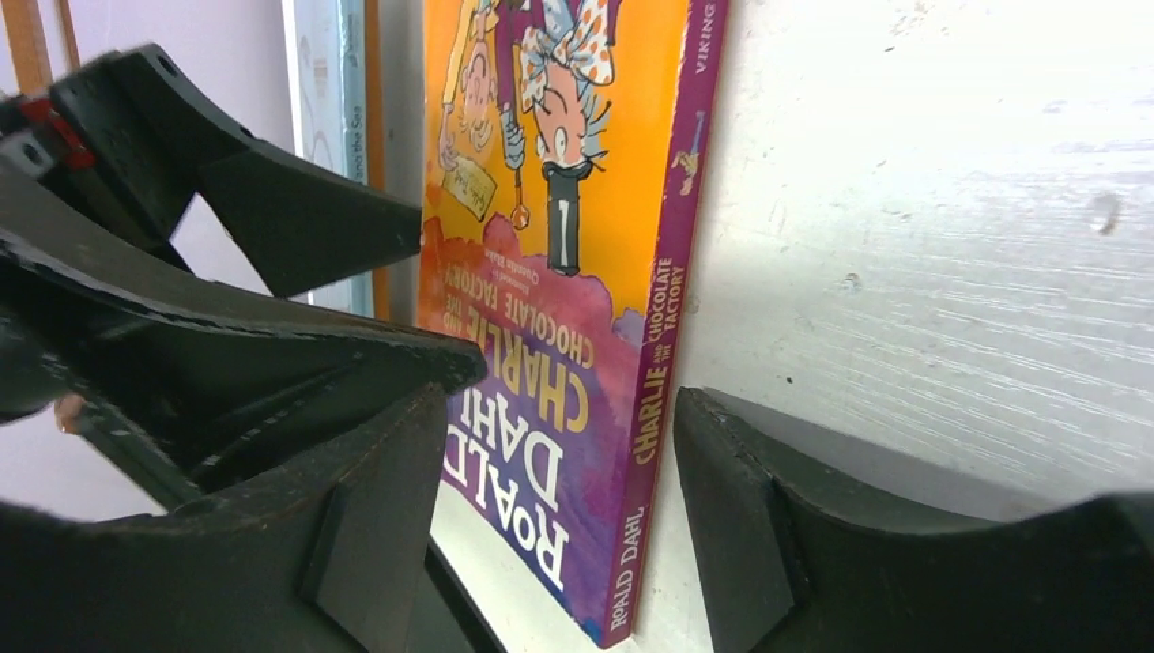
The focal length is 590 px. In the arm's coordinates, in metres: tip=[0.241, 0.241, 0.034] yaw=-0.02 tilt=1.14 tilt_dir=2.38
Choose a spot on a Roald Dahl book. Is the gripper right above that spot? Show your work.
Roald Dahl book: pixel (570, 82)
Spot straight below the gripper: (610, 387)
Offset right in the picture ≈ -0.016 m
Offset up in the picture ≈ 0.079 m
Picture right, in the arm's axes = (cos(yaw), sin(yaw)) = (cos(-0.02), sin(-0.02)) = (1.000, -0.020)
Picture up, in the arm's axes = (-sin(yaw), cos(yaw)) = (0.020, 1.000)
Move = offset right × picture right + offset up × picture up = -0.016 × (1.000, -0.020) + 0.079 × (0.020, 1.000) = (-0.014, 0.079) m
New position = tip + move = (0.241, 0.241) + (-0.014, 0.079) = (0.227, 0.320) m
Distance to move = √((-0.014)² + 0.079²) = 0.080 m
Lined up (within 0.02 m)? 0.080 ≥ 0.02, so no
